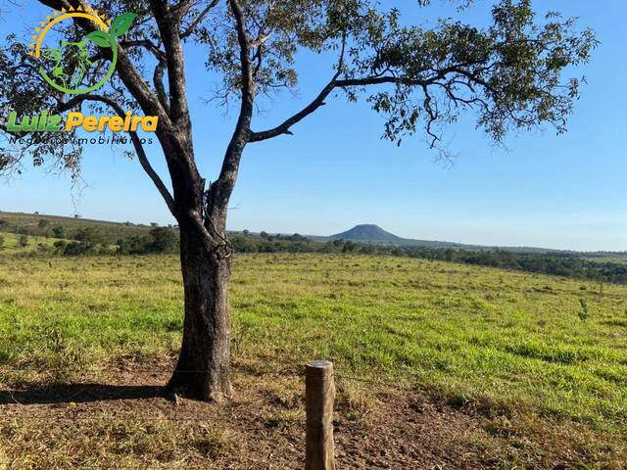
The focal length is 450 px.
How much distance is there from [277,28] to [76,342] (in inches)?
256

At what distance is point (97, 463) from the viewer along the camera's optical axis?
3.91 meters

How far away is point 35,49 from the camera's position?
6320 mm

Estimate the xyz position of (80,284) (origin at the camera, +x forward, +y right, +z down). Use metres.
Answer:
(17.98, -9.38, 1.99)

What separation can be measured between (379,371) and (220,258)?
373 centimetres

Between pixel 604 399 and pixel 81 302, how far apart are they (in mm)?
12959

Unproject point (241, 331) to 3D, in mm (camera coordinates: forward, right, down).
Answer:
(9836, -1587, 2127)

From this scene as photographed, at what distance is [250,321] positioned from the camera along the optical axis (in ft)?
36.6

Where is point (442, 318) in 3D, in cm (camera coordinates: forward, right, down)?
(1377, 397, 258)

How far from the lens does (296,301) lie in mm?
15258

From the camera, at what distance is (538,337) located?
460 inches

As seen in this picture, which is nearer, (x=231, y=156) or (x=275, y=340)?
(x=231, y=156)

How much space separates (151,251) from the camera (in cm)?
4912

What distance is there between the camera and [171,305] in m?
13.1

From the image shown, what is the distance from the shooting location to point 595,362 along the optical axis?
9359mm

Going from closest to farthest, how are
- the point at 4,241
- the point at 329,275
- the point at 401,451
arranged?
the point at 401,451
the point at 329,275
the point at 4,241

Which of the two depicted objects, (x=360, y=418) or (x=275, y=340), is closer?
(x=360, y=418)

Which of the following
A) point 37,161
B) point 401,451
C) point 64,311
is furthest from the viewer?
point 64,311

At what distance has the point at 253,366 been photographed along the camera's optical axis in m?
7.35

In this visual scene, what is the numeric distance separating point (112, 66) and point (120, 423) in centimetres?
428

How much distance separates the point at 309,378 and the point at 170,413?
258 cm

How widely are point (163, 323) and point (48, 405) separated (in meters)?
4.96

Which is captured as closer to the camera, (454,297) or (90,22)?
(90,22)
